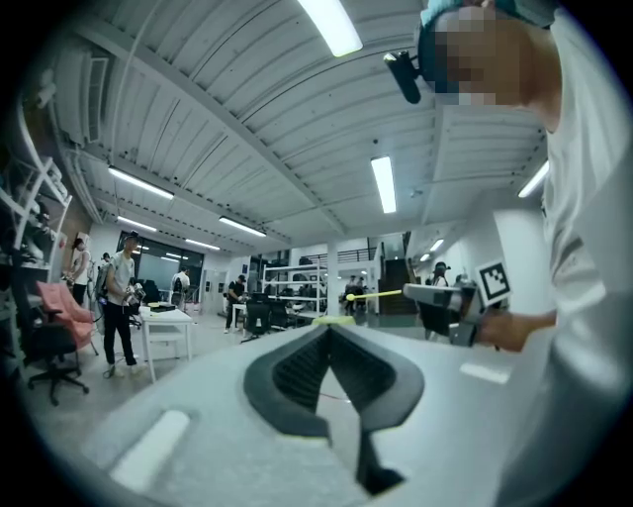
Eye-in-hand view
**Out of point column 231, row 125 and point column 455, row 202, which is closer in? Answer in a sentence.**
Pretty sure it's point column 231, row 125.

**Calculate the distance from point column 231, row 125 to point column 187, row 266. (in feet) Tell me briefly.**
Approximately 18.7 feet.

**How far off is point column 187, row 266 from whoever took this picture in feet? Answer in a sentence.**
It's roughly 14.9 feet from the lens.

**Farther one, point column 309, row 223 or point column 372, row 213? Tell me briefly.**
point column 309, row 223

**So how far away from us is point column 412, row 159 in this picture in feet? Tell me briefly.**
6.0 feet or so.

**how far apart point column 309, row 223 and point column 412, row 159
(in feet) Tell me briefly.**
Estimated: 9.3 feet.

